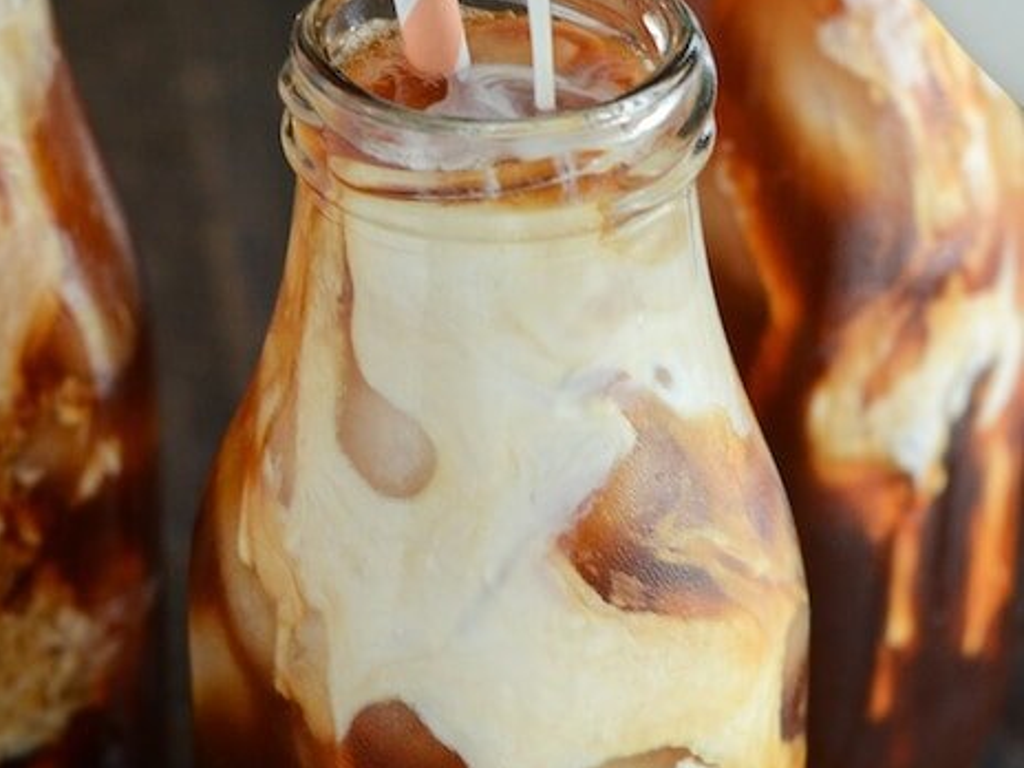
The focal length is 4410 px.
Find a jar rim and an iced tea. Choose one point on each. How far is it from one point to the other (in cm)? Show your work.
Jar rim: at (532, 131), depth: about 45.3 cm
Iced tea: at (502, 669), depth: about 46.7 cm
Difference in the image plane: about 5.7 cm
Depth difference = 46.7 - 45.3 = 1.4 cm
Total distance = sqrt(difference in the image plane^2 + depth difference^2) = sqrt(5.7^2 + 1.4^2) = 5.9 cm
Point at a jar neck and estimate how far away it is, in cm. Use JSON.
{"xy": [510, 148], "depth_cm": 45.4}
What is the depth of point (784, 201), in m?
0.524
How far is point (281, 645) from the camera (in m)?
0.480
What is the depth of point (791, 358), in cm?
52.9
